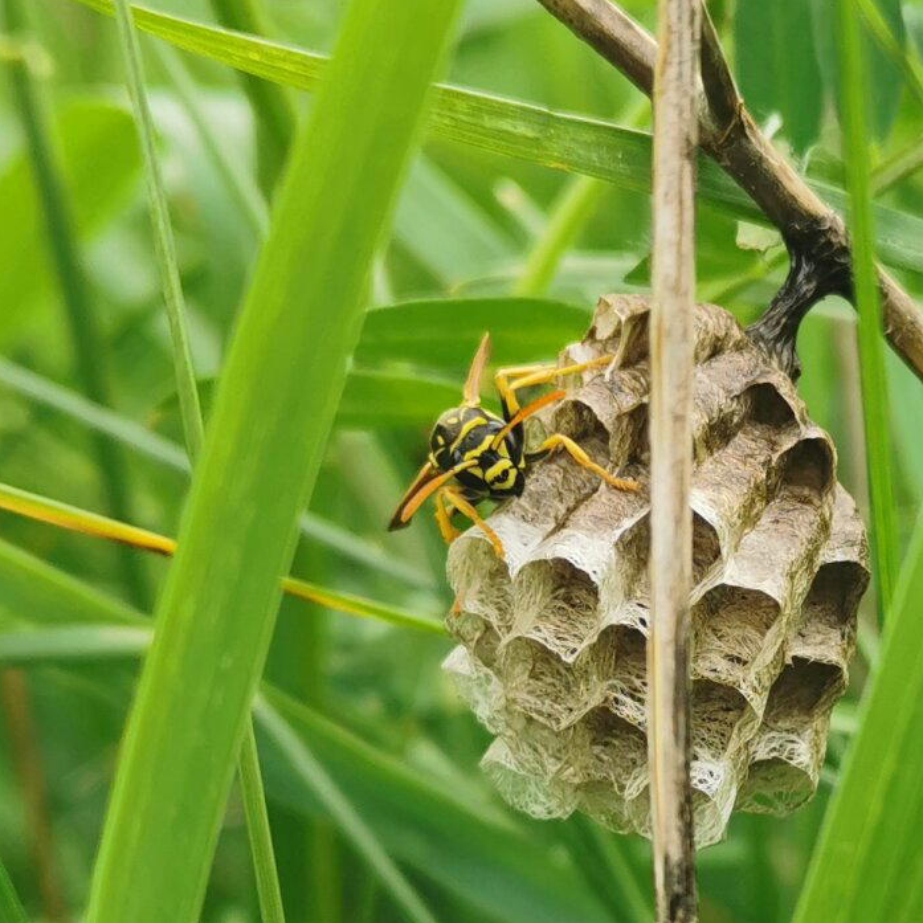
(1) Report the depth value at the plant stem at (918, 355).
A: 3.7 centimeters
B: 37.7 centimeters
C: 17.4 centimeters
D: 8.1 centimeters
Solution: C
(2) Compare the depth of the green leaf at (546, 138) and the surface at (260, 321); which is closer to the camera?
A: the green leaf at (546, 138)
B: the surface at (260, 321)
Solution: B
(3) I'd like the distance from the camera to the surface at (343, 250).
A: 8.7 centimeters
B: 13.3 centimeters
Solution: B
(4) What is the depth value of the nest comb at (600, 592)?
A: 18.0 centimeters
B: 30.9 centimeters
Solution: A
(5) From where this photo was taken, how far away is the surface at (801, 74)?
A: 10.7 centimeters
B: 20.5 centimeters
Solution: B
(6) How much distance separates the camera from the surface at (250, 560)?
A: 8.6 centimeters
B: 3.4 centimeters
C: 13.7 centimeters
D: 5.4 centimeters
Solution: C
